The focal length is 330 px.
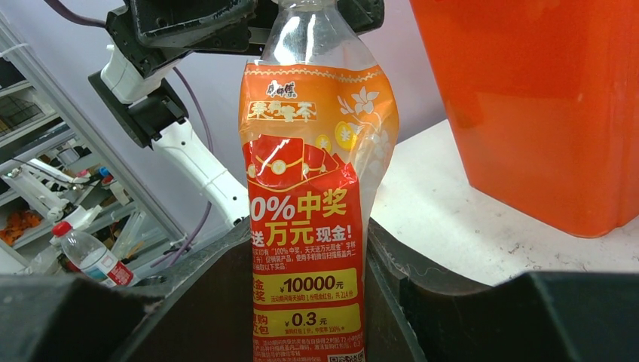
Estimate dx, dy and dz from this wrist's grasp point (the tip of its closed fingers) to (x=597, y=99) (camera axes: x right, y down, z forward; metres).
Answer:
(0.276, -0.097, 0.165)

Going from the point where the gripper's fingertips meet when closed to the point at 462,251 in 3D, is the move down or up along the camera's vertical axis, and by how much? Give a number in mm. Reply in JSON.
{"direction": "down", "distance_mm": 89}

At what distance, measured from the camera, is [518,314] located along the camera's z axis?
36 millimetres

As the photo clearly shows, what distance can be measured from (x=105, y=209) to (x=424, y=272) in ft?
5.010

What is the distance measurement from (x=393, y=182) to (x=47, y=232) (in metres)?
2.735

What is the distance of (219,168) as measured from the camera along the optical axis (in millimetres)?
540

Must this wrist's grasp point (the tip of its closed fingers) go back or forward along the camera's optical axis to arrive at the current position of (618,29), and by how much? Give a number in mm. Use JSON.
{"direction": "forward", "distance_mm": 129}

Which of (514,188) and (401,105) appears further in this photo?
(401,105)

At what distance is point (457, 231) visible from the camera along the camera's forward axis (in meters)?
0.529

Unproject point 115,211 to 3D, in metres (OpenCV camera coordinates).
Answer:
(-0.772, 0.118, 1.243)

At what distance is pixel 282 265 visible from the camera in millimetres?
98

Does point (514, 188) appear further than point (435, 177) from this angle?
No

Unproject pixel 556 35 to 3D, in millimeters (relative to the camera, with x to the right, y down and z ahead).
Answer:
(223, -135, 301)

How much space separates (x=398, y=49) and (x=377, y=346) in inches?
30.65

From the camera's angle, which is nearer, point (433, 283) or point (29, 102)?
point (433, 283)

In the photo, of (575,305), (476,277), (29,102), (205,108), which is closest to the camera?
(575,305)

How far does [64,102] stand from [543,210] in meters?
0.856

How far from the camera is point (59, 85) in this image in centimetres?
62.9

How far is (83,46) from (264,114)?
705 mm

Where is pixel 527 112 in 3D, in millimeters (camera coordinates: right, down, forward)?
(249, -80, 384)

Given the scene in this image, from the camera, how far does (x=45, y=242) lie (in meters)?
2.396

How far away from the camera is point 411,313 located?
0.211 feet

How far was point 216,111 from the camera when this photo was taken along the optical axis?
737 millimetres

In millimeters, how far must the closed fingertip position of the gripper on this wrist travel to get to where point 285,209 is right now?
50

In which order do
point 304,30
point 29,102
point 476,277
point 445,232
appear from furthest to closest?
point 29,102, point 445,232, point 476,277, point 304,30

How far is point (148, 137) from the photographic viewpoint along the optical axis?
0.507m

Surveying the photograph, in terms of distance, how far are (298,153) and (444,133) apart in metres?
0.747
